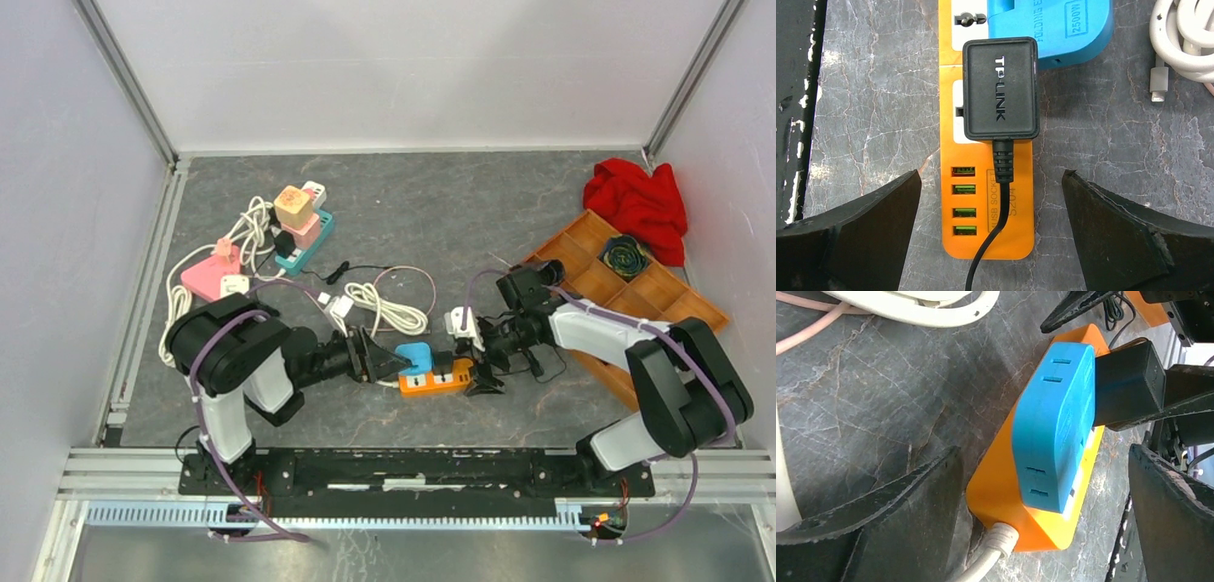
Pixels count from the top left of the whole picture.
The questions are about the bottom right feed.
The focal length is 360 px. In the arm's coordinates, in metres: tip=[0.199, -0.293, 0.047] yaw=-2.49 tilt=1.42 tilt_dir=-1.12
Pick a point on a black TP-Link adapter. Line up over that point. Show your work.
Black TP-Link adapter: pixel (1128, 383)
Where the gripper would land: (1006, 463)
Error right in the picture ≈ 0.030 m
Error up in the picture ≈ 0.038 m
Picture right, in the arm's axes = (cos(yaw), sin(yaw)) = (cos(-2.49), sin(-2.49)) = (-0.795, -0.606)
Picture up, in the arm's axes = (-sin(yaw), cos(yaw)) = (0.606, -0.795)
Move = error right * picture right + error up * picture up = 0.030 * (-0.795, -0.606) + 0.038 * (0.606, -0.795) = (-0.001, -0.048) m
Goal = tip + move = (0.199, -0.293) + (-0.001, -0.048) = (0.198, -0.341) m
Distance to move = sqrt((-0.001)^2 + (-0.048)^2) = 0.048 m
Lined up already (within 0.02 m)? 0.048 >= 0.02, so no
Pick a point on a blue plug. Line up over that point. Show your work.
Blue plug: pixel (1053, 424)
Where the gripper would land: (1006, 463)
Error right in the picture ≈ -0.022 m (measured parallel to the ground, though from here the point appears right of the landing spot)
Error up in the picture ≈ 0.001 m
Picture right, in the arm's axes = (cos(yaw), sin(yaw)) = (cos(-2.49), sin(-2.49)) = (-0.795, -0.606)
Picture up, in the arm's axes = (-sin(yaw), cos(yaw)) = (0.606, -0.795)
Move = error right * picture right + error up * picture up = -0.022 * (-0.795, -0.606) + 0.001 * (0.606, -0.795) = (0.018, 0.013) m
Goal = tip + move = (0.199, -0.293) + (0.018, 0.013) = (0.217, -0.280) m
Distance to move = sqrt(0.018^2 + 0.013^2) = 0.022 m
Lined up already (within 0.02 m)? 0.022 >= 0.02, so no
